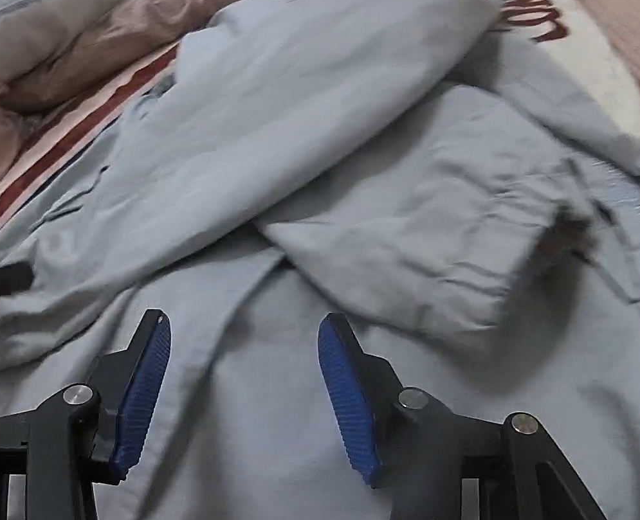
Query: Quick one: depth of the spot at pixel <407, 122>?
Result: 0.205 metres, roughly.
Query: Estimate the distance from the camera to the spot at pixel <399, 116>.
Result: 0.204 metres, roughly.
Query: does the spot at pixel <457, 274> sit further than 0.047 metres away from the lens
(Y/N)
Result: Y
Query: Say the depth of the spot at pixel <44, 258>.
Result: Close to 0.207 metres.
